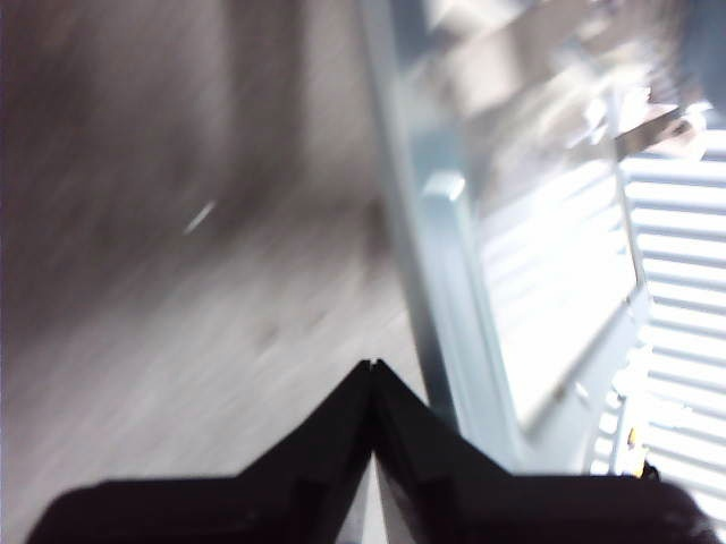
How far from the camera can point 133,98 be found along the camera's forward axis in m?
0.12

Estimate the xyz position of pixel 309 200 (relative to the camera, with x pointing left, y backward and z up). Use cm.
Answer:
(2.2, -17.8, 2.5)

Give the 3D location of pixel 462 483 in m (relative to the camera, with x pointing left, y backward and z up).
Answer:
(-0.010, -0.056, -0.023)

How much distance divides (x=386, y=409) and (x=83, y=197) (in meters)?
0.08

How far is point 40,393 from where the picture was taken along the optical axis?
11.6 cm

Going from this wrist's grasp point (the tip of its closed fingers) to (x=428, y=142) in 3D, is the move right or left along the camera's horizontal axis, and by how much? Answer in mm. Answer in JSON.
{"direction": "right", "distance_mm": 21}

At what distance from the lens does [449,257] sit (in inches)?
8.00

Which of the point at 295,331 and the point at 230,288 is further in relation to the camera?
the point at 295,331

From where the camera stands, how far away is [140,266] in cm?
13.0

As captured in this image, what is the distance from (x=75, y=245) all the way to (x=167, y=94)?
0.139 feet

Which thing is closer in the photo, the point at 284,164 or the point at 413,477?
the point at 413,477

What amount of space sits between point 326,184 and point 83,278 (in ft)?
0.29

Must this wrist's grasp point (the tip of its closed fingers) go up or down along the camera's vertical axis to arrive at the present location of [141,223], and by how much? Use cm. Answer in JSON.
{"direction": "up", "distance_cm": 4.2}

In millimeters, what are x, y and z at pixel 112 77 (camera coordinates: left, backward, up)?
(57, -115, 43)

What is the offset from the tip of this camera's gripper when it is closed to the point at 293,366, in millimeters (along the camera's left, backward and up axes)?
(30, -67, -5)

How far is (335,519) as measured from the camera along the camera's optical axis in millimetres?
79

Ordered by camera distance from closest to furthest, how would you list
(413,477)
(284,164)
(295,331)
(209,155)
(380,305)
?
(413,477) → (209,155) → (284,164) → (295,331) → (380,305)

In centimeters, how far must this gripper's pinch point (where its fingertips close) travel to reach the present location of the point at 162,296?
6.3

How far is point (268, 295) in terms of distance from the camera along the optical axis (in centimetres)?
17.1

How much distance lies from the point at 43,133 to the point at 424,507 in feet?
0.34

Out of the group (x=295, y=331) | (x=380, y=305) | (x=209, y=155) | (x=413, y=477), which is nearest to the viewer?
(x=413, y=477)

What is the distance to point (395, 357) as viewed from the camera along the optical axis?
0.839 ft

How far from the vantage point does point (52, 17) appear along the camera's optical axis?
0.10 m

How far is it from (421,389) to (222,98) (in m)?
0.19

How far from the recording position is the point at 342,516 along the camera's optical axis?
0.08 m

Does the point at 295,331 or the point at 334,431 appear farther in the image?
the point at 295,331

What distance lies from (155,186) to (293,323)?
7.3 cm
